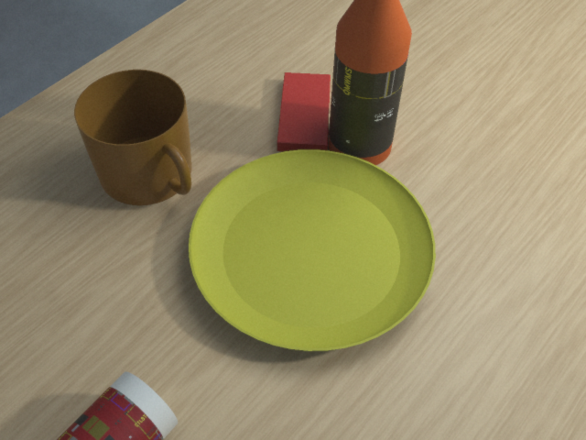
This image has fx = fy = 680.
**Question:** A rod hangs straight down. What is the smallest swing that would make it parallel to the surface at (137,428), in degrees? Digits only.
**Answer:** 50

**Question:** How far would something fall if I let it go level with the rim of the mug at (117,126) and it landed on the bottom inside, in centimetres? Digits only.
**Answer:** 8.3

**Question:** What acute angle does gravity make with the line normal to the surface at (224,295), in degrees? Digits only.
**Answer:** 24

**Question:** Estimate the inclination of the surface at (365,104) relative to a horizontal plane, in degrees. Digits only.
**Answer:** 90

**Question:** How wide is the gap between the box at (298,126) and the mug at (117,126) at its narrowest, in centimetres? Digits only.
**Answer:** 8.5

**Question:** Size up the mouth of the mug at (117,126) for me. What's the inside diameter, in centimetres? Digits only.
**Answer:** 9.5

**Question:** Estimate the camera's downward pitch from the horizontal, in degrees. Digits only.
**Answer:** 52

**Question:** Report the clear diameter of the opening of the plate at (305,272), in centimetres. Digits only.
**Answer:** 21.1

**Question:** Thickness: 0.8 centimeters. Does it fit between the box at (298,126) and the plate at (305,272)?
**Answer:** Yes

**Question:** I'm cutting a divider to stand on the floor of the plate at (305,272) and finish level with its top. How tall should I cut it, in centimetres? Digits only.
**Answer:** 1.5

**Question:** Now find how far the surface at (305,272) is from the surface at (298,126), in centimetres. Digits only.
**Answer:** 17.0

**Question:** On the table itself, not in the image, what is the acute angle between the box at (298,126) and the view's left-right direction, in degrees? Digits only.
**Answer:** 86

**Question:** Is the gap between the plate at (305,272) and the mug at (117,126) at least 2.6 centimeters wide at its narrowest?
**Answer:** No

